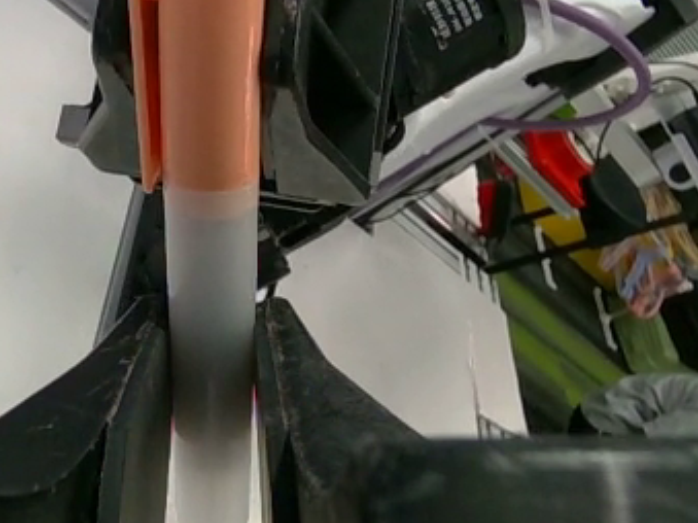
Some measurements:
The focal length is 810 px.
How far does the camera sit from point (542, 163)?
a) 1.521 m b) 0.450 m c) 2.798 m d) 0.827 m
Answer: a
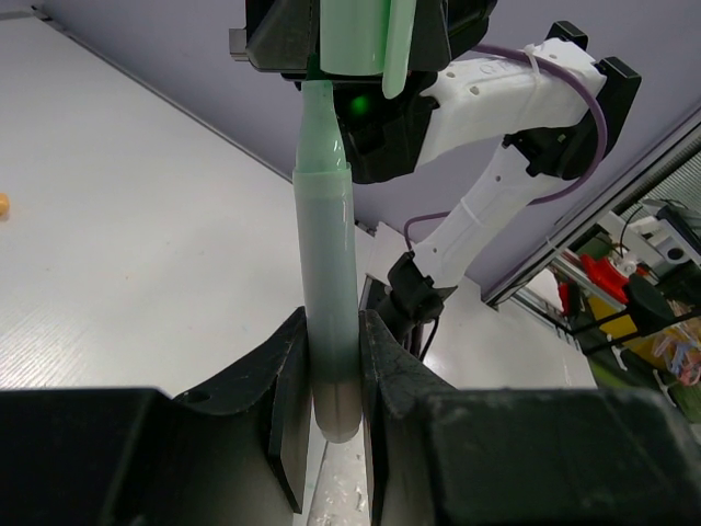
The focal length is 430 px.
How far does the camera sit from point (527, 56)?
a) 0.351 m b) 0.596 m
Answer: a
